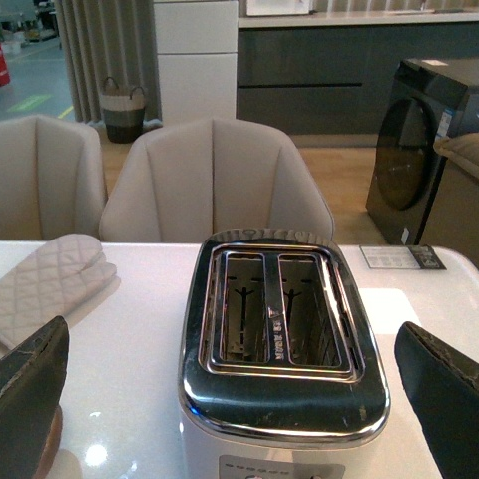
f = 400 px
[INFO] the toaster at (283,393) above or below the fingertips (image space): below
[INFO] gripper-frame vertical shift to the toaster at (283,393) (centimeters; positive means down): 15
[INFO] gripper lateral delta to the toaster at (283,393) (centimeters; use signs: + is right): 5
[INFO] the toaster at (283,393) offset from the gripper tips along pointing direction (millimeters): 106
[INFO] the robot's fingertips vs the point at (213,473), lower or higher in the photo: higher
